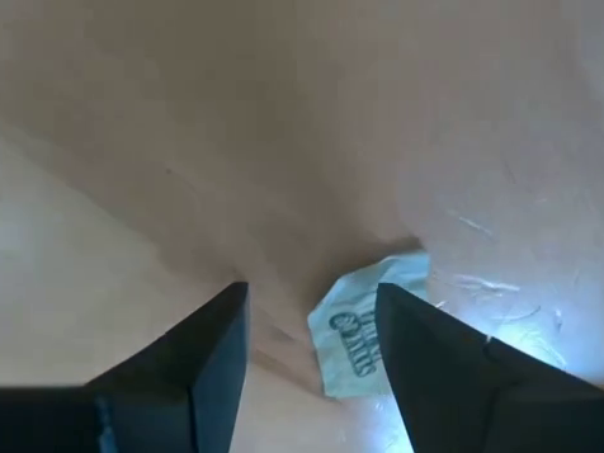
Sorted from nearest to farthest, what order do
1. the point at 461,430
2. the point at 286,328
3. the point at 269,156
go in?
the point at 461,430 → the point at 269,156 → the point at 286,328

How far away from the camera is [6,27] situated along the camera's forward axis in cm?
6.4

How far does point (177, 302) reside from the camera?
0.347ft

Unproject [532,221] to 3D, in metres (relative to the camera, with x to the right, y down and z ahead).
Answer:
(0.059, -0.001, 0.108)

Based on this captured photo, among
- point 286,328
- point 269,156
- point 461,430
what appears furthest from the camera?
point 286,328

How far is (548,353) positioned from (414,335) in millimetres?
90

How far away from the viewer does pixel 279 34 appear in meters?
0.072

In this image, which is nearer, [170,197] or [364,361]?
[170,197]

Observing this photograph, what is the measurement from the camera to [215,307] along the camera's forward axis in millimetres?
81

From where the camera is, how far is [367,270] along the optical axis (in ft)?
0.350

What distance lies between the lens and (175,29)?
0.068 metres

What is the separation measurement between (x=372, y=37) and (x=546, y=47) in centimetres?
3.5

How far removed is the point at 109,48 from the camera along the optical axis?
0.068 metres

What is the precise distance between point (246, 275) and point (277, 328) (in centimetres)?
2.1

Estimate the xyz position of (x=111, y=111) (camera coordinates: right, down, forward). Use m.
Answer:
(-0.035, -0.021, 0.075)

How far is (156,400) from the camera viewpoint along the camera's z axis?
0.041 metres

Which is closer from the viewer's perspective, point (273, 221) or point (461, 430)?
point (461, 430)

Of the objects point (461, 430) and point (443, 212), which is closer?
point (461, 430)

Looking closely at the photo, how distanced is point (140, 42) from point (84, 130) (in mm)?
20

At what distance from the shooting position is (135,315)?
106mm

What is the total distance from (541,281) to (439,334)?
6.6 cm

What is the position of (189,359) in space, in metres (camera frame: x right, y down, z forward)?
(-0.017, 0.020, 0.060)

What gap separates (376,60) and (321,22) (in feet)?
0.041
